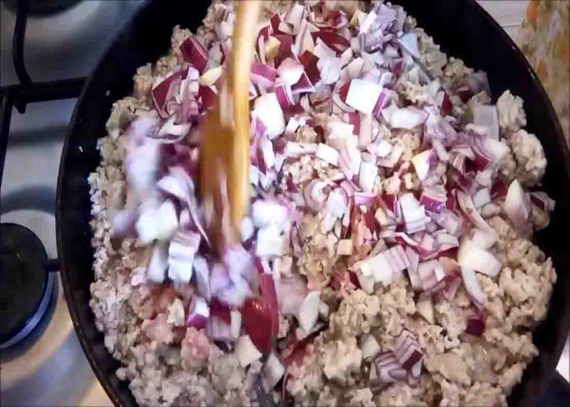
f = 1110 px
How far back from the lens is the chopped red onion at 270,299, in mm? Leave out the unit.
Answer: 595
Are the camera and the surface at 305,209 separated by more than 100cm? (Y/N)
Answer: N.
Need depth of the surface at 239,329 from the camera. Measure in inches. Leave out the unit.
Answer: 23.5
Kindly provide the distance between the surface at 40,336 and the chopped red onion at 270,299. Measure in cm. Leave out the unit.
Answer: 14.7
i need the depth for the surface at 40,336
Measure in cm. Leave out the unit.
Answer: 64.9
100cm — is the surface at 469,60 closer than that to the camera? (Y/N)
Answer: Y.
